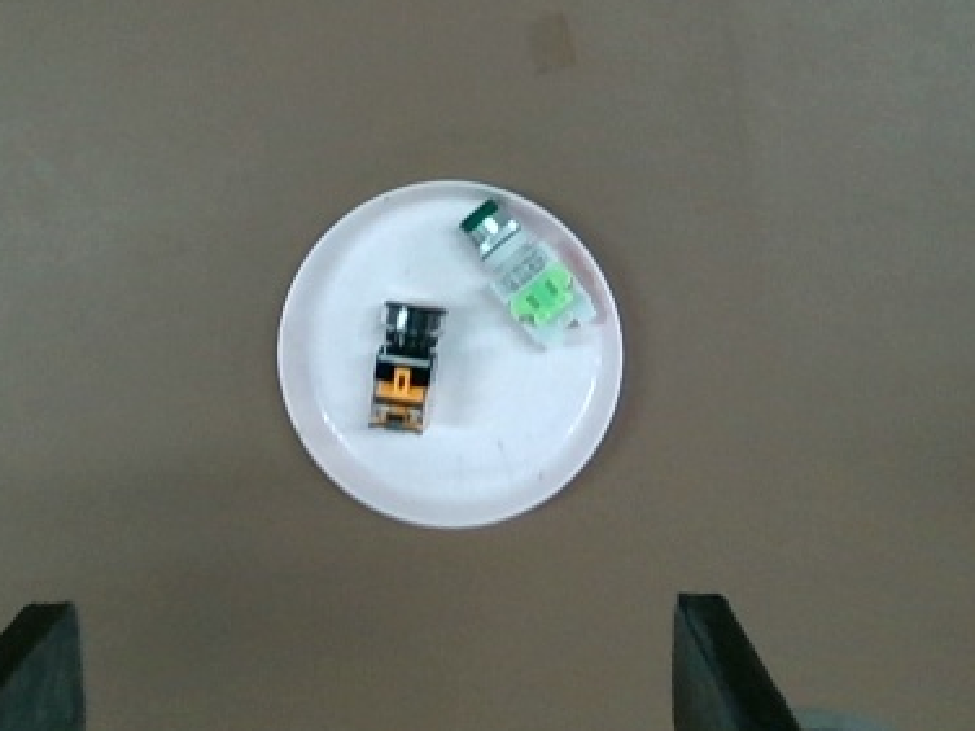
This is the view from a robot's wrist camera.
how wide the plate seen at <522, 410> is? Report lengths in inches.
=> 7.2 in
